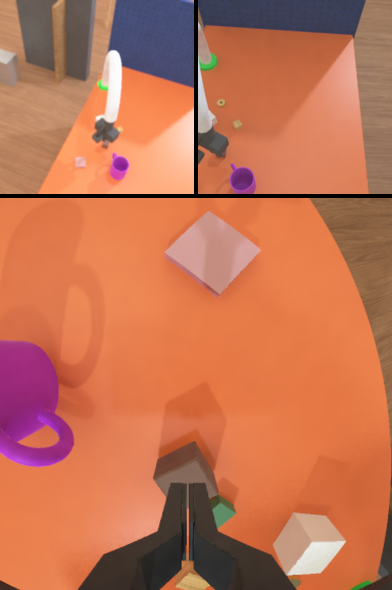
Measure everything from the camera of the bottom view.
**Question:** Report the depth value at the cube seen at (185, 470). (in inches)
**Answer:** 5.4 in

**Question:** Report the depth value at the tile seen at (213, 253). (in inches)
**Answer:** 5.3 in

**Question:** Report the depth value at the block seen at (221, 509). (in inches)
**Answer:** 6.5 in

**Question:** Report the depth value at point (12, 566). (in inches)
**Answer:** 7.4 in

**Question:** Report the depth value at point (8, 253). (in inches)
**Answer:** 5.2 in

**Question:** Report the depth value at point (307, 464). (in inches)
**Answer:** 6.9 in

